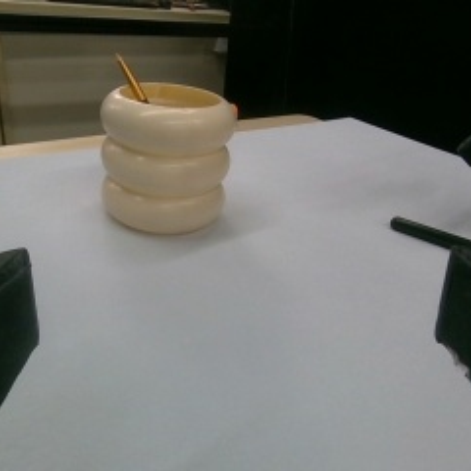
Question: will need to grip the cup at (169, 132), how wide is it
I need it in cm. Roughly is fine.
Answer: Roughly 10cm.

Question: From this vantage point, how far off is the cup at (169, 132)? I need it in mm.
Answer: Roughly 288mm.

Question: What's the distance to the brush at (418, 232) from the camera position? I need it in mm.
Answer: Roughly 370mm.

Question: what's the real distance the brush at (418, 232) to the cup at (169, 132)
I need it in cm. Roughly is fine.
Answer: Roughly 24cm.

